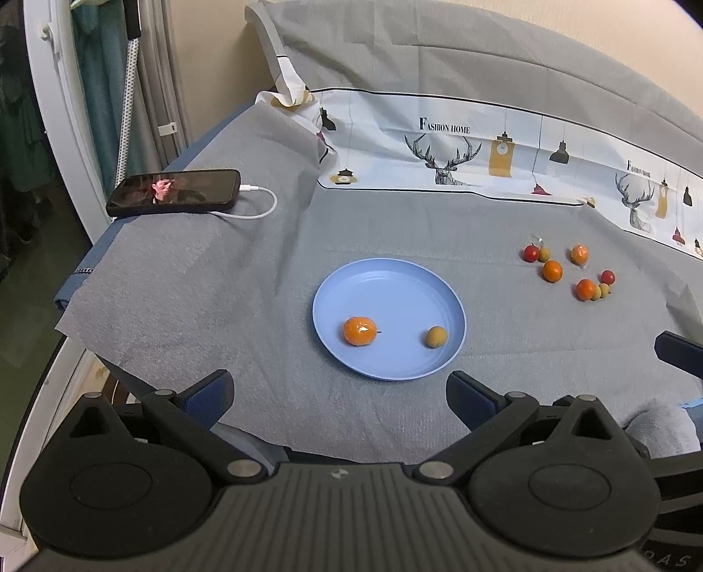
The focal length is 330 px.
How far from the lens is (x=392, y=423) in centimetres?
33.8

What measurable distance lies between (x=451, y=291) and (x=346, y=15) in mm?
653

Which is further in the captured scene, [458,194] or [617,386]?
[458,194]

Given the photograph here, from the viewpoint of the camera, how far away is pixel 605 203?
2.164 ft

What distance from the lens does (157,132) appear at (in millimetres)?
723

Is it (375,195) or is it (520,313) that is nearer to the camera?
(520,313)

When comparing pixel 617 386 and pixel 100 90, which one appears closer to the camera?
pixel 617 386

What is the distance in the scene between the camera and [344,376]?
1.214 feet

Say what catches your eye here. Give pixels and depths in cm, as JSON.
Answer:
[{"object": "phone", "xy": [176, 192], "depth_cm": 32.5}, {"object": "blue plate", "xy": [391, 282], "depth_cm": 46.8}, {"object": "patterned white sheet", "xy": [505, 150], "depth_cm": 67.7}, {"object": "orange tangerine", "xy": [359, 331], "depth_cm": 38.3}, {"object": "tan longan", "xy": [436, 337], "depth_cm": 39.1}]

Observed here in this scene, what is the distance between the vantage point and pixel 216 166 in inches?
15.34

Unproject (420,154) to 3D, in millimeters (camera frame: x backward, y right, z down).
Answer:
(-718, 185, -334)

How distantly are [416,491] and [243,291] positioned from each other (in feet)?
1.040

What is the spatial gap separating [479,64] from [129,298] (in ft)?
2.604

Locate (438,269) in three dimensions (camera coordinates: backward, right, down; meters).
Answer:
(-0.506, 0.153, -0.038)

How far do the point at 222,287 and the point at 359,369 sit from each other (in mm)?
171

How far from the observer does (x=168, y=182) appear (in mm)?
338

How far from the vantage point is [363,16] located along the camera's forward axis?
538mm

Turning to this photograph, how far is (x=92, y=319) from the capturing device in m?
0.217
